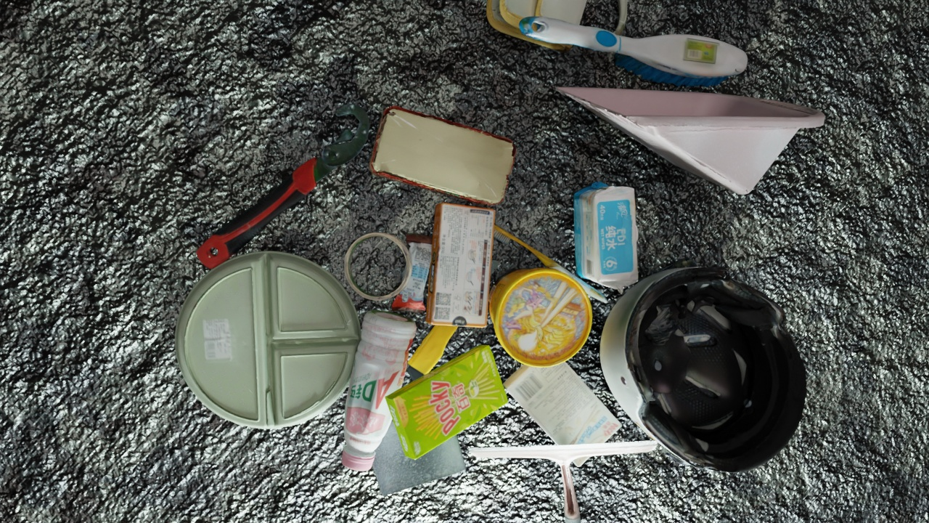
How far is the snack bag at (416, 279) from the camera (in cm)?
85.4
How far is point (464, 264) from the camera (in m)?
0.83
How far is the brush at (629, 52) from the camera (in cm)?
82.4
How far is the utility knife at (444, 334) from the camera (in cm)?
87.5
